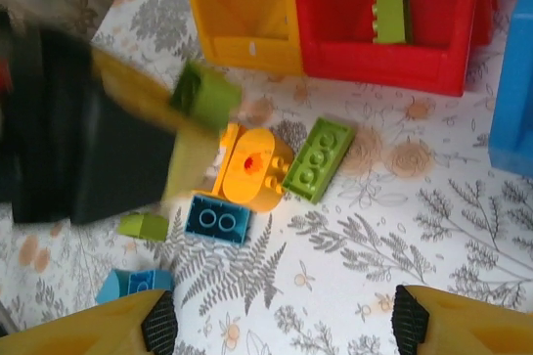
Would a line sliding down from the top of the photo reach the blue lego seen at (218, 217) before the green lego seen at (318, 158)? no
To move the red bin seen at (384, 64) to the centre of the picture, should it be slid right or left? left
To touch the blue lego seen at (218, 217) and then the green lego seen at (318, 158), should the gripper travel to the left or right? right
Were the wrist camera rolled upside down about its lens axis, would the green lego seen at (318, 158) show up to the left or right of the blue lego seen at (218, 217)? left
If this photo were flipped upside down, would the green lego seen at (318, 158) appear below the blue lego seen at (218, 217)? yes
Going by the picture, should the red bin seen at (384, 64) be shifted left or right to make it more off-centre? right
